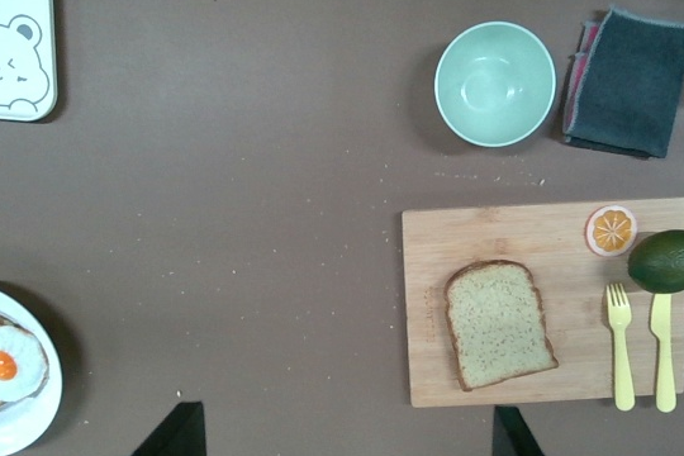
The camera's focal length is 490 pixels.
(1) Should someone behind the camera, looking the same way, grab the plate at (15, 426) with their right or left hand to avoid reaching across their body?
Solution: left
(2) If the hand sits mid-frame, which side of it, right or left, has less room to spare because of the cutting board at (541, 237)?
Solution: right
